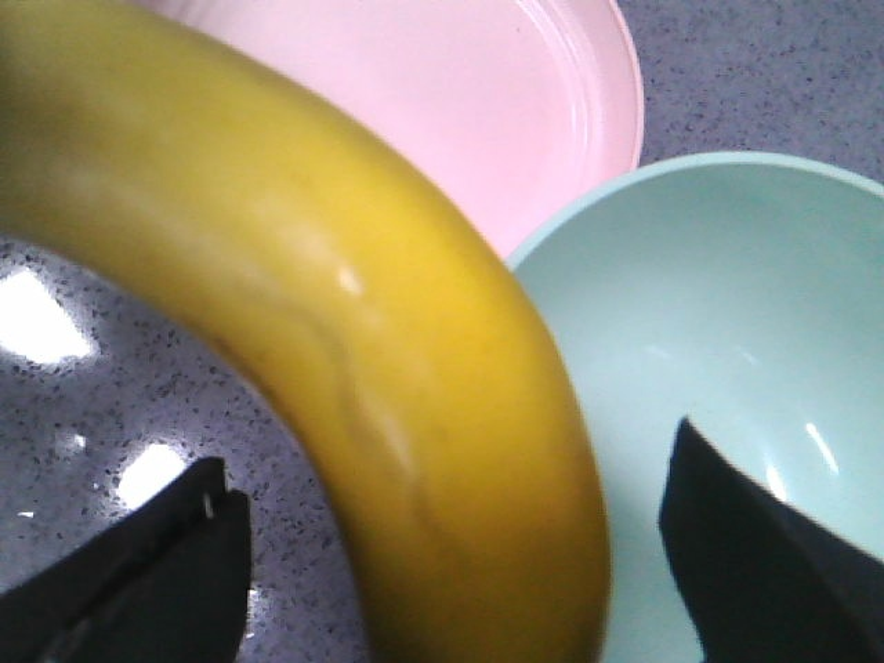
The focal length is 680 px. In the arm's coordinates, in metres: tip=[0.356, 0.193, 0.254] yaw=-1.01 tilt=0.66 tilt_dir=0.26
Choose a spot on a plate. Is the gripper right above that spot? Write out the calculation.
Plate: at (707, 289)
Going straight down, the gripper lands at: (455, 502)
Offset right in the image ~ 0.112 m
Offset up in the image ~ 0.070 m
Image right, in the arm's axes = (cos(yaw), sin(yaw)) = (cos(-1.01), sin(-1.01)) = (0.532, -0.847)
Image up, in the arm's axes = (-sin(yaw), cos(yaw)) = (0.847, 0.532)
Move = offset right * image right + offset up * image up = 0.112 * (0.532, -0.847) + 0.070 * (0.847, 0.532) = (0.119, -0.058) m
Target = tip + move = (0.356, 0.193) + (0.119, -0.058) = (0.475, 0.135) m
Distance to move = sqrt(0.119**2 + (-0.058)**2) = 0.132 m
Lined up (within 0.02 m)? 0.132 >= 0.02, so no
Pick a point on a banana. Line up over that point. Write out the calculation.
Banana: at (170, 165)
Going straight down, the gripper lands at: (455, 502)
Offset right in the image ~ -0.044 m
Offset up in the image ~ 0.042 m
Image right, in the arm's axes = (cos(yaw), sin(yaw)) = (cos(-1.01), sin(-1.01)) = (0.532, -0.847)
Image up, in the arm's axes = (-sin(yaw), cos(yaw)) = (0.847, 0.532)
Move = offset right * image right + offset up * image up = -0.044 * (0.532, -0.847) + 0.042 * (0.847, 0.532) = (0.012, 0.060) m
Target = tip + move = (0.356, 0.193) + (0.012, 0.060) = (0.368, 0.253) m
Distance to move = sqrt(0.012**2 + 0.060**2) = 0.061 m
Lined up to begin with (within 0.02 m)? 0.061 >= 0.02, so no
